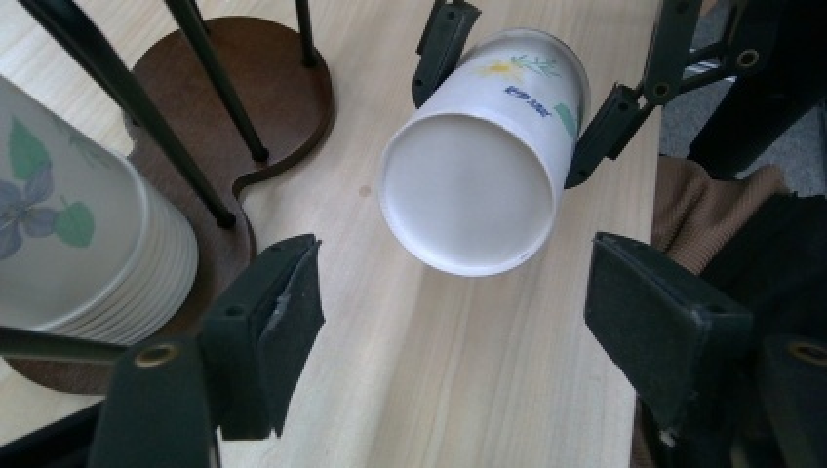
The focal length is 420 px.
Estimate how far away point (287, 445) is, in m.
0.171
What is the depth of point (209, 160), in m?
0.206
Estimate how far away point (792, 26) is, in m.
0.311
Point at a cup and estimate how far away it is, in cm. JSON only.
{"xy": [478, 153], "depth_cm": 11.6}
